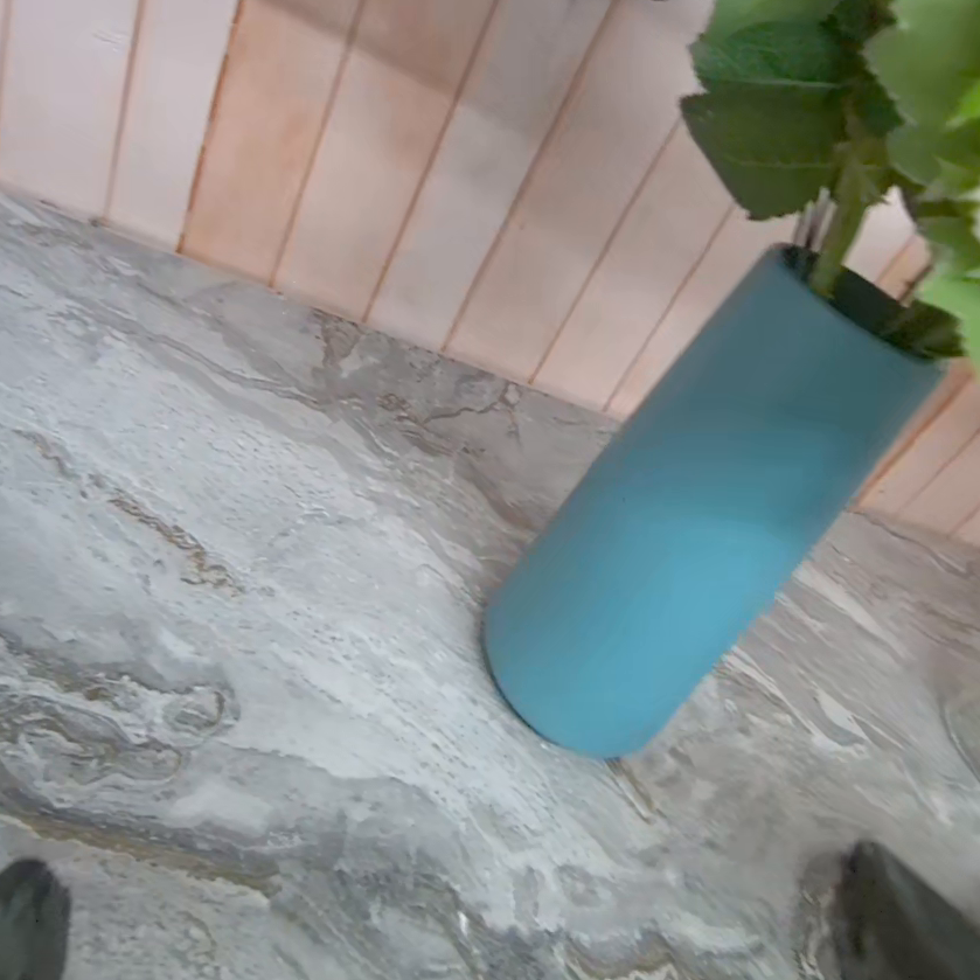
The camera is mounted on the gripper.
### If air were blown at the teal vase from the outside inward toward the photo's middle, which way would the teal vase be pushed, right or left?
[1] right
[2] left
2

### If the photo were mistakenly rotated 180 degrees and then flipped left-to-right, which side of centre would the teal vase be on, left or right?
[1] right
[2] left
1

